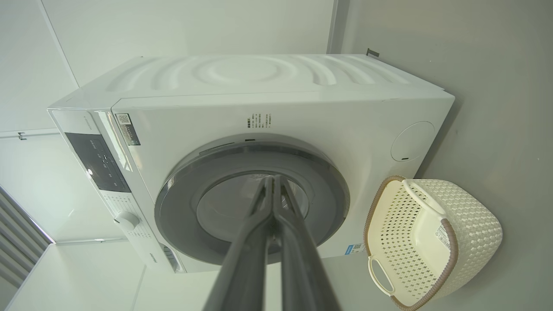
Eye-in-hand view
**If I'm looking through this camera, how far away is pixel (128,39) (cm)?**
78.5

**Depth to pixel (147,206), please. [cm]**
43.4

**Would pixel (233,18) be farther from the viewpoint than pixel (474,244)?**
yes

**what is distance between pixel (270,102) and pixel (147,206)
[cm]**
33.0

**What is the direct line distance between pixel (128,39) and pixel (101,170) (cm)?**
65.4

